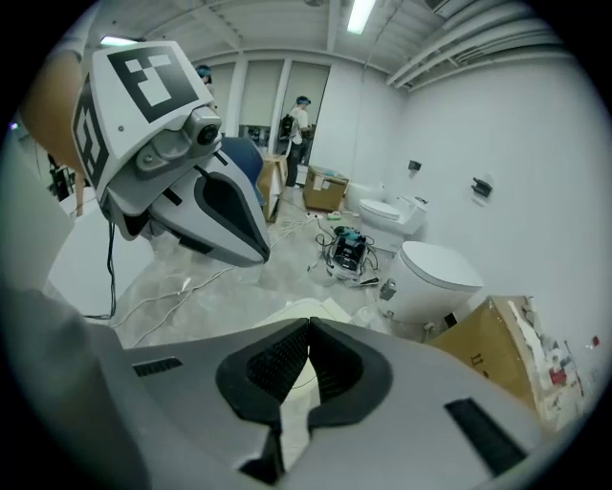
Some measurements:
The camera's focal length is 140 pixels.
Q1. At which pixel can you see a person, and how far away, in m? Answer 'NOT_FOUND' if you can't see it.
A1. x=298, y=120, 2.0 metres

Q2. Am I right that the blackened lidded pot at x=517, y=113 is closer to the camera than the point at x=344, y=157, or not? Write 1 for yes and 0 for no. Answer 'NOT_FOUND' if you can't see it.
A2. NOT_FOUND

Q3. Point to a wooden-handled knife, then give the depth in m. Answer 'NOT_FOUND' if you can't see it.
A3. NOT_FOUND

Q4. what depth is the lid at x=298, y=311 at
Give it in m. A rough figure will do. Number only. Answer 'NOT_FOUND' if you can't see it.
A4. 0.4

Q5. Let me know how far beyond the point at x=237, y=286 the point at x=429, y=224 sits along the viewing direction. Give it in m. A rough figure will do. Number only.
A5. 0.5

